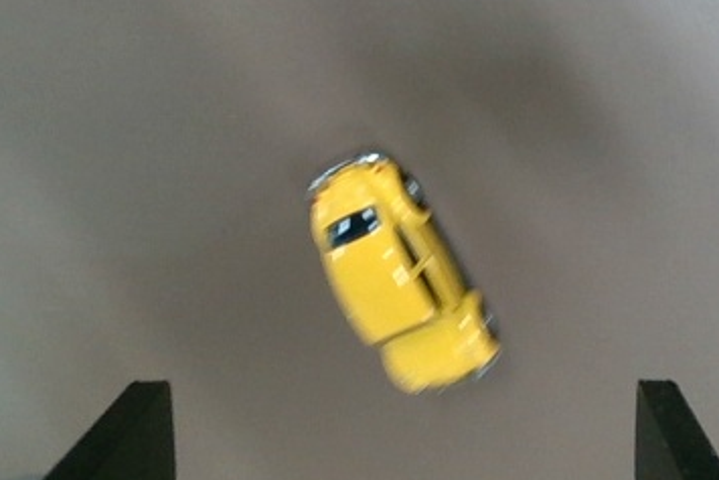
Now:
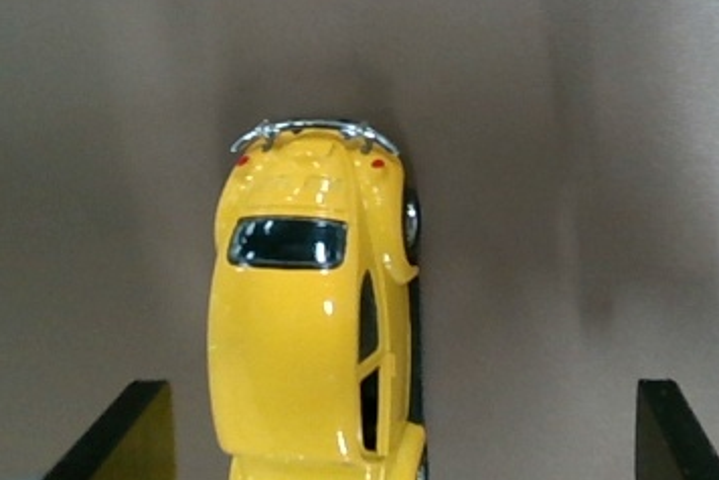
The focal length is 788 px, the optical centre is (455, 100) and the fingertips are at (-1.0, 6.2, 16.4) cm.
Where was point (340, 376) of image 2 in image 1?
[404, 280]
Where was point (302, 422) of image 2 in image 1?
[398, 311]
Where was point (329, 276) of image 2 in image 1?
[376, 234]
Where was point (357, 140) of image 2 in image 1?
[365, 164]
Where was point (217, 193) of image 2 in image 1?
[308, 225]
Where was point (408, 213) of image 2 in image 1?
[409, 186]
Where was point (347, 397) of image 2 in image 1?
[414, 289]
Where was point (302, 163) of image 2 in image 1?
[342, 187]
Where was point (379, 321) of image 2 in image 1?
[416, 244]
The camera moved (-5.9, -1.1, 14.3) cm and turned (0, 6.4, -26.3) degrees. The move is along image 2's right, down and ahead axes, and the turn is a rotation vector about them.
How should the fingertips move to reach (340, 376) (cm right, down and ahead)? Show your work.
In image 1: (404, 280)
Lens distortion: small
Without the rotation = (404, 280) rotated by (0, -6.4, 26.3) degrees = (241, 221)
Disparity in y = 221 - 376 = -155 px
Pixels from centre = 221 - 100 = 121 px
Depth = (focal length × move down - pixels from centre × move ahead) / disparity = (788 × (-1.1) - 121 × 14.3) / (-155) = (-866.8 - 1730.3) / (-155) = -2597.1 / (-155) = 16.8 cm
Right of the camera = (x - centre x) × depth / focal length = (340 - 455) × 16.8 / 788 = -2.5 cm
Down from the camera = (y - centre y) × depth / focal length = (376 - 100) × 16.8 / 788 = 5.9 cm
Offset = (right, down, depth) - fingertips = (-2.5, 5.9, 16.8) - (-1.0, 6.2, 16.4) = (-1.5, -0.3, 0.4) cm
Between the fingers? yes
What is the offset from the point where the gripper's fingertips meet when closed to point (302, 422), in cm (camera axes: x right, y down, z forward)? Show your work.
In image 1: (398, 311)
Lens distortion: small
Without the rotation = (398, 311) rotated by (0, -6.4, 26.3) degrees = (221, 247)
Disparity in y = 247 - 422 = -175 px
Pixels from centre = 247 - 100 = 147 px
Depth = (focal length × move down - pixels from centre × move ahead) / disparity = (788 × (-1.1) - 147 × 14.3) / (-175) = (-866.8 - 2102.1) / (-175) = -2968.9 / (-175) = 17.0 cm
Right of the camera = (x - centre x) × depth / focal length = (302 - 455) × 17.0 / 788 = -3.3 cm
Down from the camera = (y - centre y) × depth / focal length = (422 - 100) × 17.0 / 788 = 6.9 cm
Offset = (right, down, depth) - fingertips = (-3.3, 6.9, 17.0) - (-1.0, 6.2, 16.4) = (-2.3, 0.7, 0.6) cm
Between the fingers? maybe
